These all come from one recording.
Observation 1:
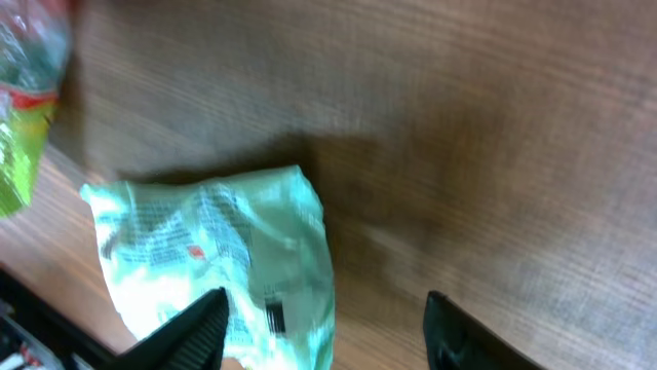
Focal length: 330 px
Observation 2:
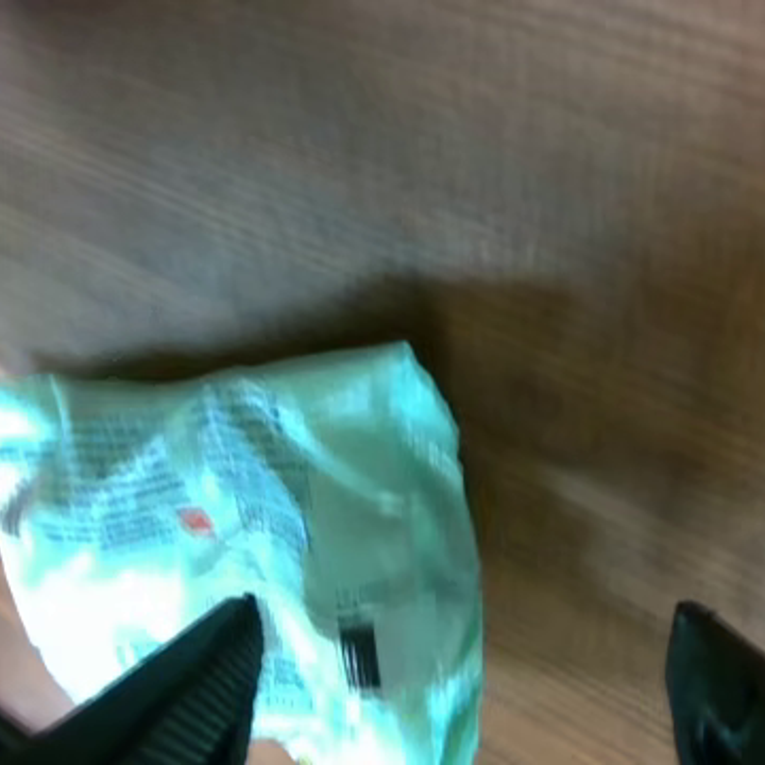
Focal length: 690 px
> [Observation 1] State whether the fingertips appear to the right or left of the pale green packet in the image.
Right.
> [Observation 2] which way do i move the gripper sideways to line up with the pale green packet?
Left.
